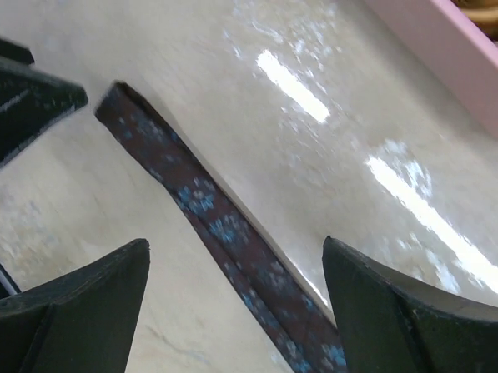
Input: L/R offset to the patterned fabric at (293,320) from the tips?
A) left: 0.04 m
B) right: 0.04 m
Output: B) right: 0.04 m
Input: How far is the pink tray at (437,32) in front of your fingers, counting only the gripper's forward direction?
A) 0.08 m
B) 0.05 m
Output: A) 0.08 m
Input: Left or right of the claw is the pink tray at (437,32)?
A) left
B) right
Output: B) right
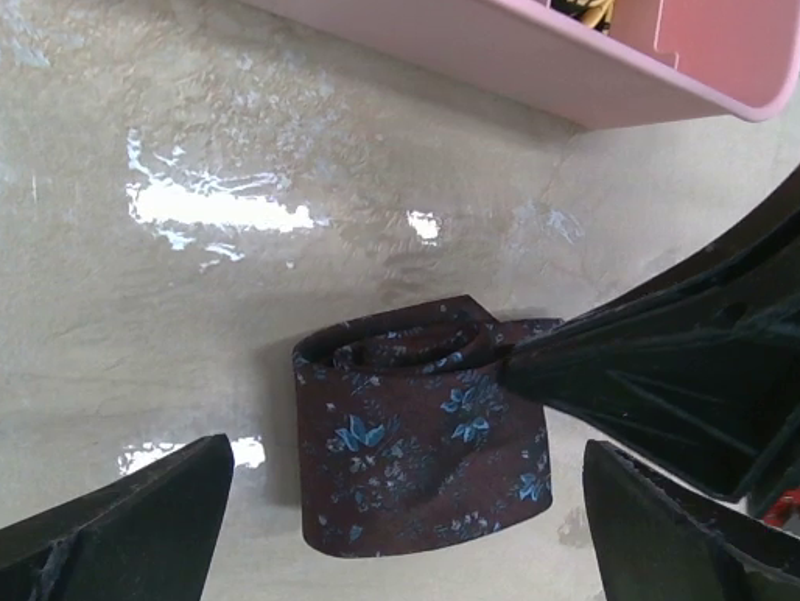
Input: L/R offset to the pink tray at (702,42) from the tips?
A) right: 0.13 m
B) left: 0.13 m
Output: A) right: 0.13 m
Input: How far is the patterned fabric at (422,458) in front of your fingers, counting only the gripper's forward direction? No need to be exact.
Output: 0.03 m
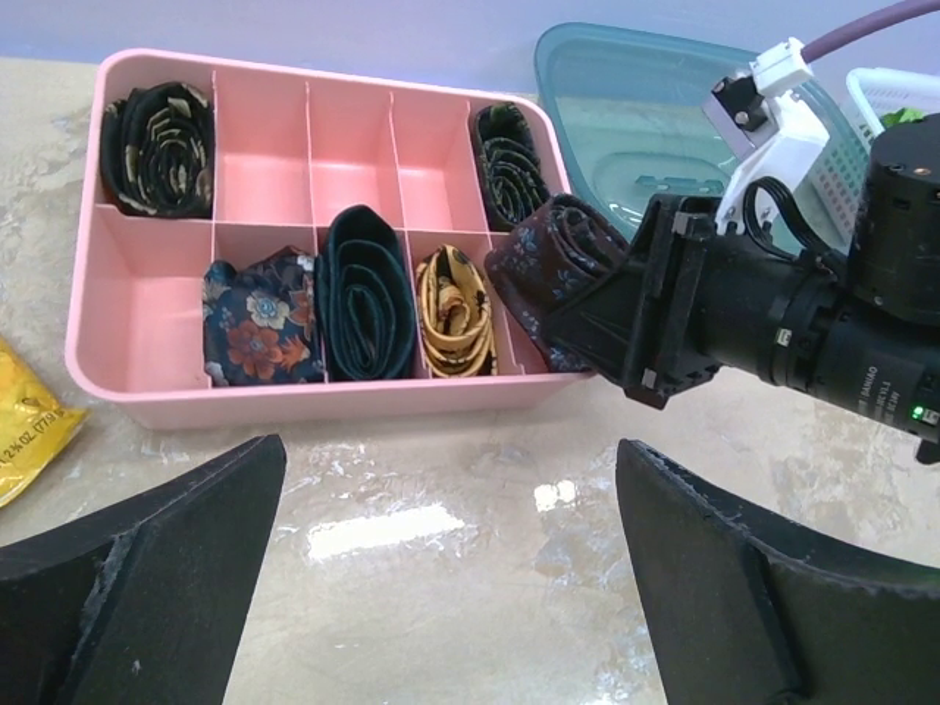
Input: L/R offset to the pink tray at (312,143) from the tips?
A) left: 0.12 m
B) right: 0.12 m
Output: A) left: 0.12 m
Input: How far is the patterned fabric at (566,246) in front of your fingers, counting only the gripper's forward direction?
A) 0.19 m
B) 0.39 m
Output: A) 0.19 m
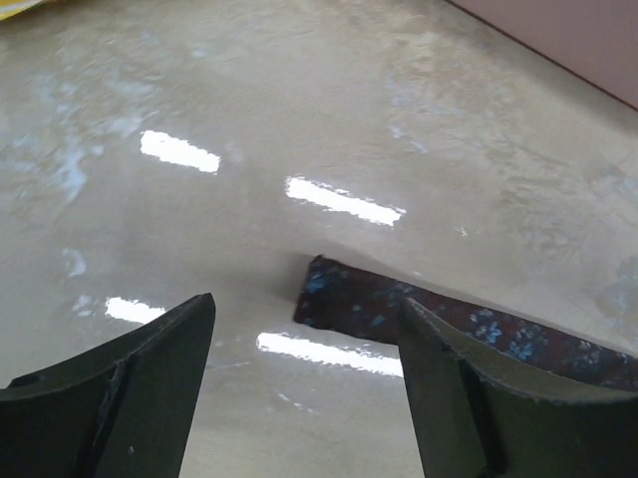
Input: L/R offset to the patterned fabric at (351,301) from the tips?
A) left: 0.02 m
B) right: 0.02 m
Output: B) right: 0.02 m
Input: How far is the patterned fabric at (351,301) in front of your fingers, counting only the gripper's forward direction?
A) 0.06 m
B) 0.03 m
Output: B) 0.03 m
